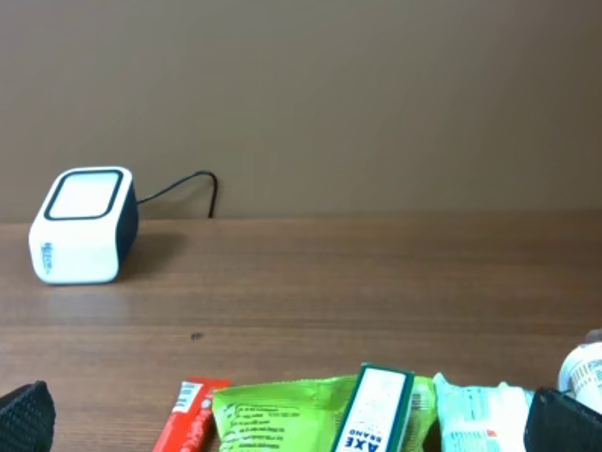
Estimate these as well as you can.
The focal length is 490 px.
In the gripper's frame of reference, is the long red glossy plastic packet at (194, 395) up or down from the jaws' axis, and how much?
17.6 centimeters down.
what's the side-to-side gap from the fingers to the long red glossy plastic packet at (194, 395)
6.7 centimeters left.
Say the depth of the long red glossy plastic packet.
34.2 centimeters.
